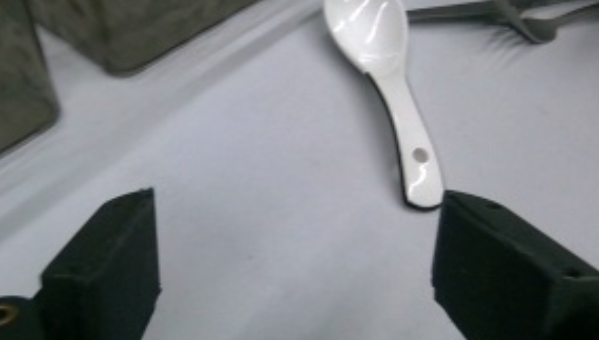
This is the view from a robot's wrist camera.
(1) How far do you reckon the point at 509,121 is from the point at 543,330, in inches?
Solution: 6.8in.
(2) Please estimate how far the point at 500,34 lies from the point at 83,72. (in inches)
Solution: 8.9in.
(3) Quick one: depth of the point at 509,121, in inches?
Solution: 8.8in.
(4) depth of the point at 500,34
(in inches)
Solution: 10.7in.
